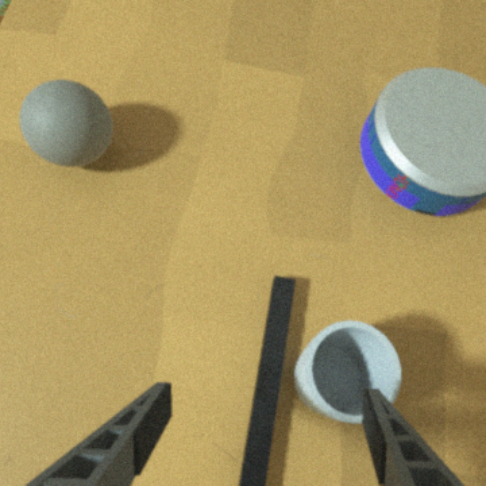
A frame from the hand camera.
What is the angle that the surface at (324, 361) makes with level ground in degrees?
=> 0°
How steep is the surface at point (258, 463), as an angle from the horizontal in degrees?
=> 0°
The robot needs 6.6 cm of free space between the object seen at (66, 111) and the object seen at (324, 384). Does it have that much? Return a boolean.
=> True
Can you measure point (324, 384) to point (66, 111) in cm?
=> 17.8 cm
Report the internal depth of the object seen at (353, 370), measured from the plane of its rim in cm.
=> 4.0 cm
